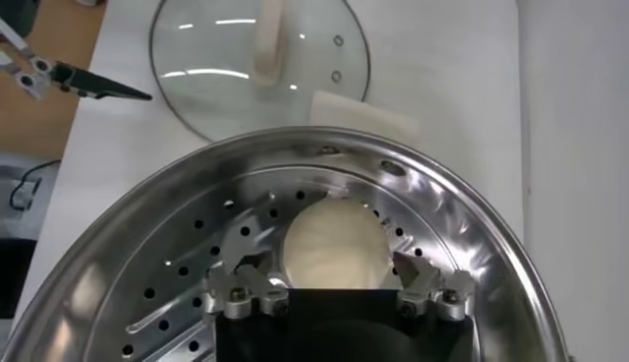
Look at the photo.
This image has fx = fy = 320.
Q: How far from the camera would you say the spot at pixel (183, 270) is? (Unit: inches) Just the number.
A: 9.0
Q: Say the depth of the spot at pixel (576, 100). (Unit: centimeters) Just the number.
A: 42.1
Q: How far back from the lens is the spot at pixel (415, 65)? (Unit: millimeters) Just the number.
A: 467
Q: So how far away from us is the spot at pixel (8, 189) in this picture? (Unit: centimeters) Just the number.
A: 78.2
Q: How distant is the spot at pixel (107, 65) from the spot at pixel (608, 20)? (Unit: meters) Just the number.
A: 0.618
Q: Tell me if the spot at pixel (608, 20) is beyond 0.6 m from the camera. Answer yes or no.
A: No
